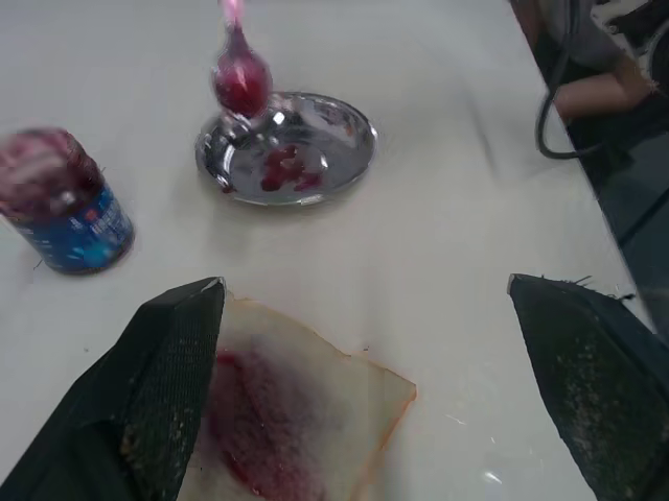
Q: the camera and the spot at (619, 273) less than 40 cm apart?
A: yes
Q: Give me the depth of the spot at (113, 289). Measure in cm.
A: About 26.5 cm from the camera.
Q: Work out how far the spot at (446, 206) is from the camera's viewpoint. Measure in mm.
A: 301 mm or so.
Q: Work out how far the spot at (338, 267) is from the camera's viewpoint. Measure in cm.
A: Roughly 26.9 cm.
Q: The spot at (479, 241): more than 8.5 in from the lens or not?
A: yes
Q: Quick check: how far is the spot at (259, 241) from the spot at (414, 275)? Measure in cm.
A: 10.6 cm
